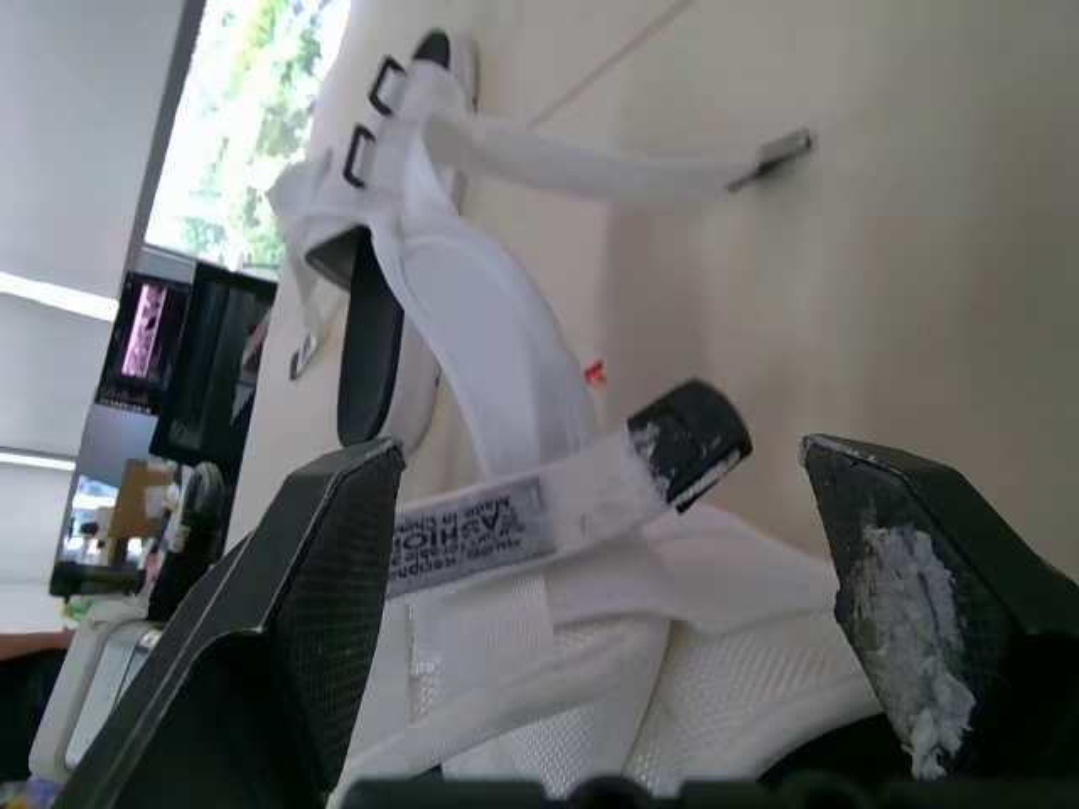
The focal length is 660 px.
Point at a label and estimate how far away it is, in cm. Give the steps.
Position in the image: (466, 538)
Opposite edges: (453, 500), (473, 573)
Size in pixels = √((473 - 453)² + (573 - 500)²) = 76 px
Physical size ≈ 1.3 cm
Distance = focal length × physical size / size in pixels = 660 × 1.3 / 76 = 11.3 cm
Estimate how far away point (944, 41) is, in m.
0.14
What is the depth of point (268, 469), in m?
0.58
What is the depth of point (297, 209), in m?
0.42
